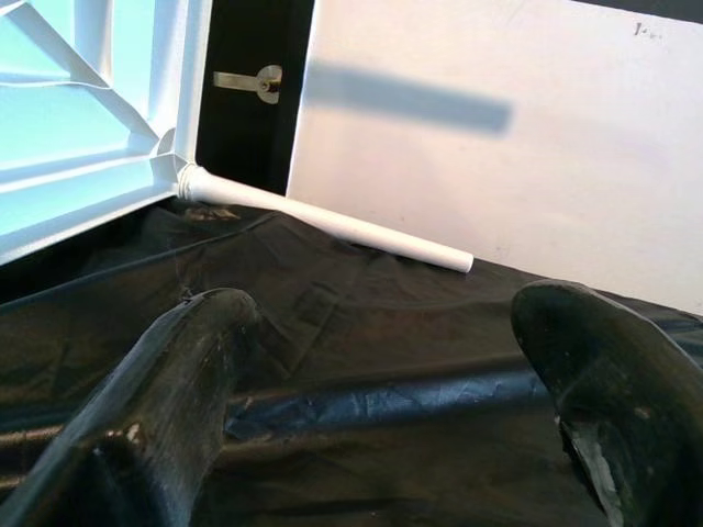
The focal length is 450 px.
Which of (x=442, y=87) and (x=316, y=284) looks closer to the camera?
(x=316, y=284)

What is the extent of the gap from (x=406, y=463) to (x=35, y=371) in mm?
203

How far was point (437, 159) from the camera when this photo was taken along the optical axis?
2.146 feet

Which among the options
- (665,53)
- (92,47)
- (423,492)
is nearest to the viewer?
(423,492)

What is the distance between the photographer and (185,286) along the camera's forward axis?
0.35m

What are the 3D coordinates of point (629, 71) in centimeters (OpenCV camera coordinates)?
(36.3, -24.3, 58.1)

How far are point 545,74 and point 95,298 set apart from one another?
598mm

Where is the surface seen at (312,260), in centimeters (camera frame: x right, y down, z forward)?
(-4.2, 0.4, 46.9)

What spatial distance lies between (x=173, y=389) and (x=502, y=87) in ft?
2.14

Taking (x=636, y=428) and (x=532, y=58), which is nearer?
(x=636, y=428)

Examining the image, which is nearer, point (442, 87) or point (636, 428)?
point (636, 428)

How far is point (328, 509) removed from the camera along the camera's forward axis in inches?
7.93

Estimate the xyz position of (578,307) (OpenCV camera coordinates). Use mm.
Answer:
(41, 9, 80)

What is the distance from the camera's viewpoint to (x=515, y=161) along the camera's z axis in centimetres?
63.3

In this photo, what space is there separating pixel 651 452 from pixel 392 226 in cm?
63.8

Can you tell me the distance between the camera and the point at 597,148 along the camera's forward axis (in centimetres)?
61.0

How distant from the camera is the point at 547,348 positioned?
8.7cm

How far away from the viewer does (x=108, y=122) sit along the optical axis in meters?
0.40

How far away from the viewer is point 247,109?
78.5 centimetres

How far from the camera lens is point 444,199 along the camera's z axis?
666 millimetres

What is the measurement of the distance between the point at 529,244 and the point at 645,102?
233 mm

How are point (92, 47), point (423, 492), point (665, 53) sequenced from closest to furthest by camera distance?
point (423, 492) < point (92, 47) < point (665, 53)

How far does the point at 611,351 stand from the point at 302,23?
69.5 centimetres
